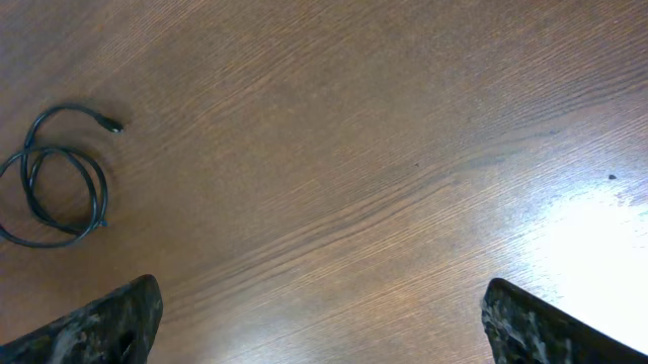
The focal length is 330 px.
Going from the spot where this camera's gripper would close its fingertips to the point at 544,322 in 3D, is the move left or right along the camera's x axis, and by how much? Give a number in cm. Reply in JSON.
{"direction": "right", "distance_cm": 4.9}

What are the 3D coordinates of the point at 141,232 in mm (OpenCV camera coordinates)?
(-209, 60, 379)

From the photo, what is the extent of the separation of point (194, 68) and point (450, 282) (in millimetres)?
341

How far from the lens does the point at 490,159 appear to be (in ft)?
1.01

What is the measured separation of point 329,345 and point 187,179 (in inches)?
9.53

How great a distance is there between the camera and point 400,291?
34.3cm

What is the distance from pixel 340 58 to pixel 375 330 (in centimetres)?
28.5

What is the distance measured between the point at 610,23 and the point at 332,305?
0.36 m

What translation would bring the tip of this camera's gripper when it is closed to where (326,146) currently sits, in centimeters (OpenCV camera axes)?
(0.6, -6.9, 23.4)

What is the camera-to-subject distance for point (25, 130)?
38.1 centimetres

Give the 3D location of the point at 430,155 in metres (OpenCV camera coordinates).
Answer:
(0.105, -0.024, 0.315)

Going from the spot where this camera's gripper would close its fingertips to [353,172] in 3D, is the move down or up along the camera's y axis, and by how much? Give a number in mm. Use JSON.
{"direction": "up", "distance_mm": 43}

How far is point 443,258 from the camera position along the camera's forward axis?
330mm

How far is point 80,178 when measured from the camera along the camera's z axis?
0.38 m

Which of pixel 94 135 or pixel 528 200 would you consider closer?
pixel 528 200

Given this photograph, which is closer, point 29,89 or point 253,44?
point 253,44

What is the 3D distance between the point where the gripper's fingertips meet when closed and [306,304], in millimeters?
287

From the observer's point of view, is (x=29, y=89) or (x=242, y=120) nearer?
(x=242, y=120)

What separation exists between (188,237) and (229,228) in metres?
0.05

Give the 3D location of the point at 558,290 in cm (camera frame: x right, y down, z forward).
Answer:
(23.2, 10.8, 31.8)

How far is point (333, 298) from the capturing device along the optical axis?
1.166 feet

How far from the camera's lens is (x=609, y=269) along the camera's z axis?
308mm

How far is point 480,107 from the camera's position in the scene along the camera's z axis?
301 mm

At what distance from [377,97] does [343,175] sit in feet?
0.27

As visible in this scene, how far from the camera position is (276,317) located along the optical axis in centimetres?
37.0
